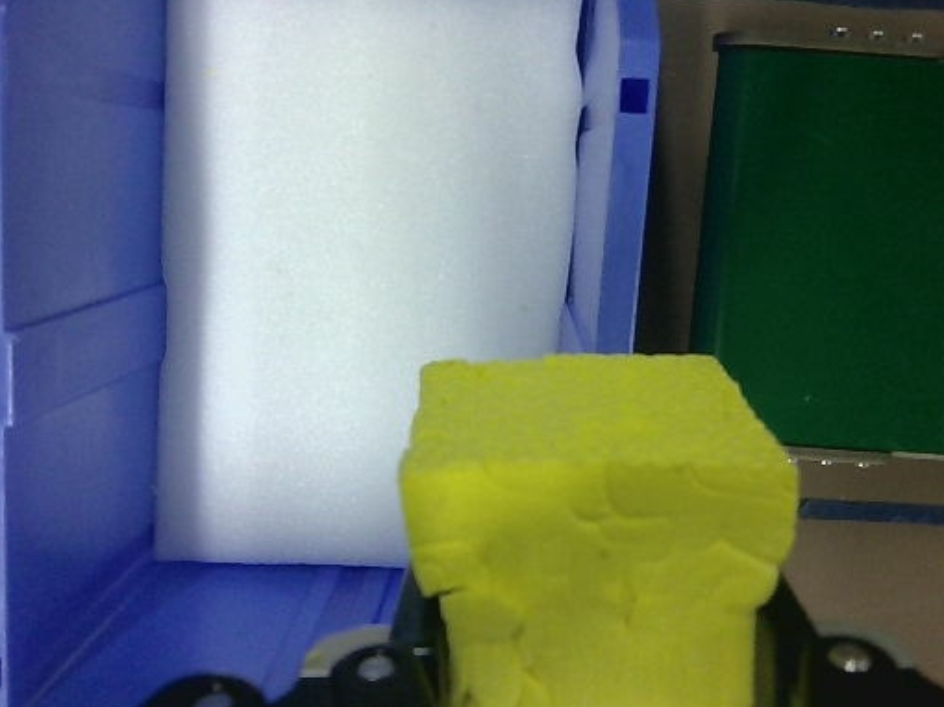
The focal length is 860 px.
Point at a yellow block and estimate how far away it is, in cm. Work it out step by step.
Location: (600, 504)
Edge pixels: (409, 536), (791, 536)
Apparent size = 791 - 409 = 382 px
Real size ~ 5.5 cm
Distance = focal length * real size / apparent size = 860 * 5.5 / 382 = 12.4 cm
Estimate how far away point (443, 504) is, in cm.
12.2
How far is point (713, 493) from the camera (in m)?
0.12
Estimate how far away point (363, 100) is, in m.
0.35
